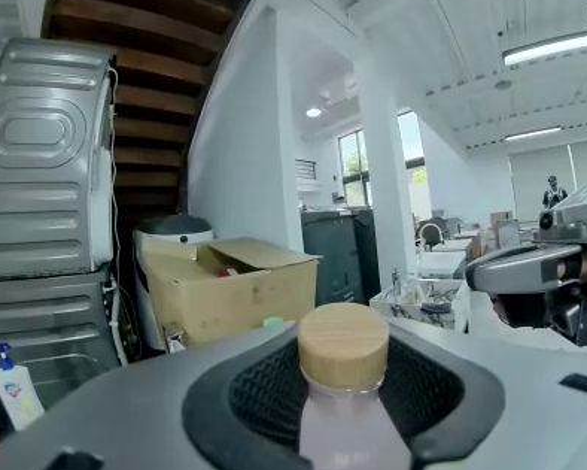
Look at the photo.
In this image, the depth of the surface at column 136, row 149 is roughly 1.8 m.
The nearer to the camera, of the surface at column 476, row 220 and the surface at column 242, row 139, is the surface at column 242, row 139.
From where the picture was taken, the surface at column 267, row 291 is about 0.8 m away.
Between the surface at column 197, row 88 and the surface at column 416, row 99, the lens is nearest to the surface at column 197, row 88.
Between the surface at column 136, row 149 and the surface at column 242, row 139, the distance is 1.2 m.
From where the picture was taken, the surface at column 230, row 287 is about 0.7 m away.
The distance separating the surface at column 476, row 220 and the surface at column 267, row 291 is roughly 6.7 m.
